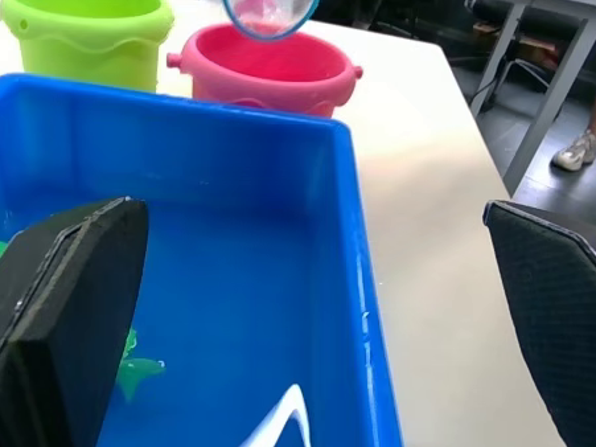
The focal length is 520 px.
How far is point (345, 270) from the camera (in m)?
0.194
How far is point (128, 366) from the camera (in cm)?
19.2
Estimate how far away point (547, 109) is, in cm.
132.3
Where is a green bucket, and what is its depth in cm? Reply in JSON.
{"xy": [85, 28], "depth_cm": 31.3}
